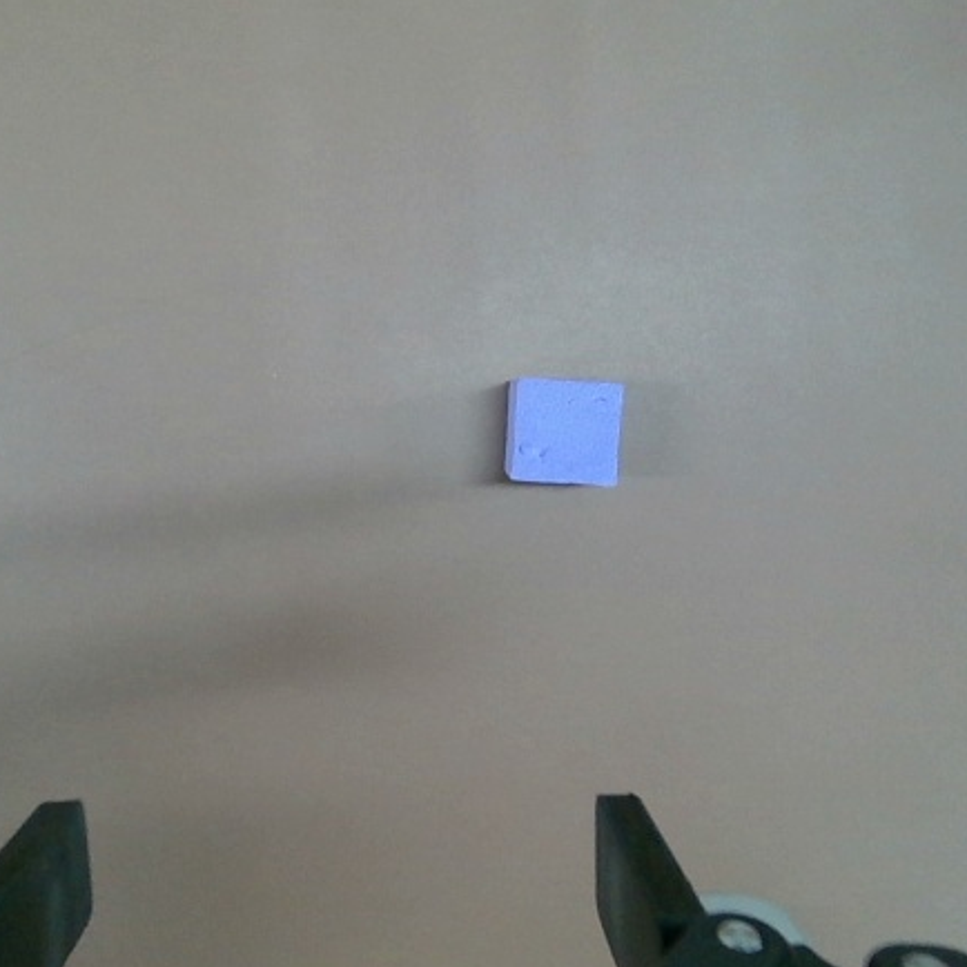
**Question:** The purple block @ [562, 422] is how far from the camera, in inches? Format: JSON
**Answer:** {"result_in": 19.2}

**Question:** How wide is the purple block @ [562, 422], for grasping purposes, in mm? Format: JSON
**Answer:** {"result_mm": 62}

